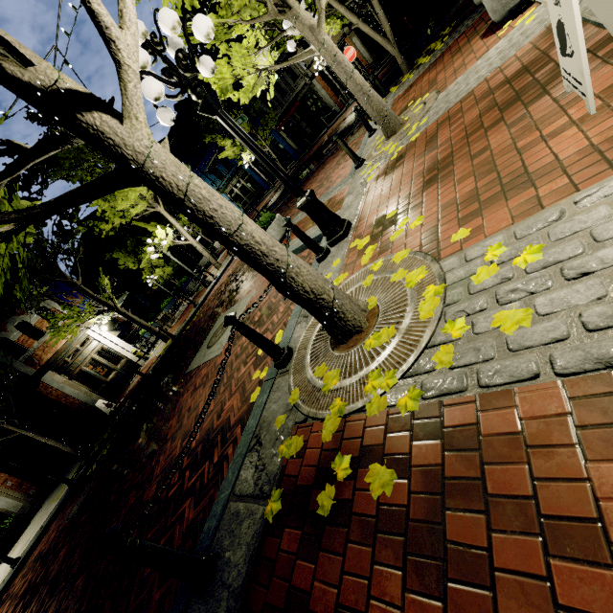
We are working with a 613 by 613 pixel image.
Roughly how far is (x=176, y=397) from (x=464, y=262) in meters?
6.83

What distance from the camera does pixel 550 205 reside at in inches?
82.1

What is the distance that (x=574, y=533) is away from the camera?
1.08 metres

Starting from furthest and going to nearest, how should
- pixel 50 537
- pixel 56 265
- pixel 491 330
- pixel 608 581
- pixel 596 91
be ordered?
pixel 56 265 > pixel 50 537 > pixel 596 91 > pixel 491 330 > pixel 608 581

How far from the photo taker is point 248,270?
1070 centimetres

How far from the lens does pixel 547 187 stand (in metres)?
2.21

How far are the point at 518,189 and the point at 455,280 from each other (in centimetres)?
95

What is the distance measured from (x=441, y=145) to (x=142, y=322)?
14.0 metres

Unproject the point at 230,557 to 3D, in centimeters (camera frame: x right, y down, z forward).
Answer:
(-56, 186, 226)

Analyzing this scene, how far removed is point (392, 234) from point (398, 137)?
3507 mm

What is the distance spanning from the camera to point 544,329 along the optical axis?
5.16 ft

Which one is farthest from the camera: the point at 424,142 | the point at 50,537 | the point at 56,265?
the point at 56,265

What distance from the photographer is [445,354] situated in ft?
6.26

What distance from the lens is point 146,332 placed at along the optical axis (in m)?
16.8

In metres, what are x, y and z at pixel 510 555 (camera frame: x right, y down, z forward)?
(0.78, 0.94, 1.16)

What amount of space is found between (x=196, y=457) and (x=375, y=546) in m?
3.33

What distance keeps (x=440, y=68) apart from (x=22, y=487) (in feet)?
64.8

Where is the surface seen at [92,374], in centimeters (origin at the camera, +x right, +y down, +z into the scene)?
(-1046, 330, 1498)

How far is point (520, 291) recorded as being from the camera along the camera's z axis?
181 cm

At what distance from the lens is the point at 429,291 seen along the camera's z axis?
7.88ft

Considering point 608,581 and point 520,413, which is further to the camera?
point 520,413

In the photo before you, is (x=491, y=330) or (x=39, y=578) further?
(x=39, y=578)

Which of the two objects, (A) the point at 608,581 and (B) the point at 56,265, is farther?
(B) the point at 56,265
